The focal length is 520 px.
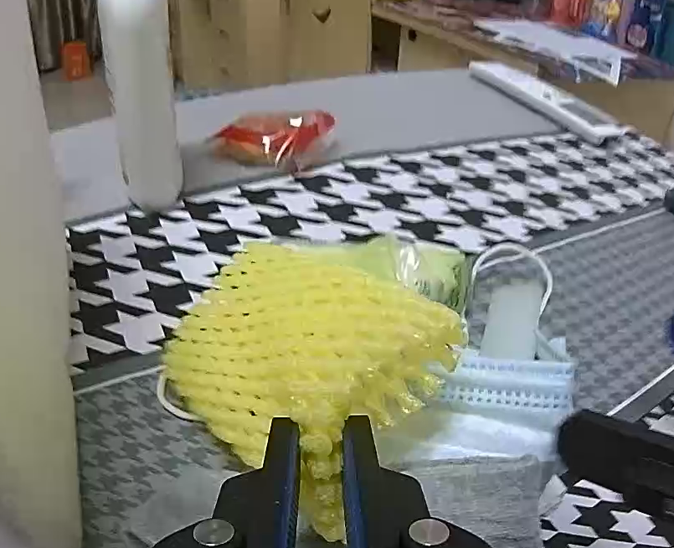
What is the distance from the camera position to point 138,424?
0.18 meters

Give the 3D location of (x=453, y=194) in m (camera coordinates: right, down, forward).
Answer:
(0.075, -0.051, 0.325)

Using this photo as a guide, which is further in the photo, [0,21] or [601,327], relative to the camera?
[601,327]

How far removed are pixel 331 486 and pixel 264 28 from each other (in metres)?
1.78

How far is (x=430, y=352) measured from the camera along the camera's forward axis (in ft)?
0.47

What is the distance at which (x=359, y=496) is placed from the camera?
0.09m

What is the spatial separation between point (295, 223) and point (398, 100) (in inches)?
8.83

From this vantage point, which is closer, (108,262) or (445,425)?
(445,425)

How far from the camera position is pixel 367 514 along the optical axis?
8.6 centimetres

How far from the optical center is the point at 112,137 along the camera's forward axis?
1.215 ft

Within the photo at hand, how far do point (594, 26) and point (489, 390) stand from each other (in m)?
1.14

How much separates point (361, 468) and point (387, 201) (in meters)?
0.23

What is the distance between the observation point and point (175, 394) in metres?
0.19

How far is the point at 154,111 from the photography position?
25.7 cm

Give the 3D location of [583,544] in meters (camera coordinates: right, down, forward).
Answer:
(0.089, 0.095, 0.150)

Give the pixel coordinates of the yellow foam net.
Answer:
[315, 341]

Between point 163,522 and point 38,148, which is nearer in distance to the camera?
point 163,522

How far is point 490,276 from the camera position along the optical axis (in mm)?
263
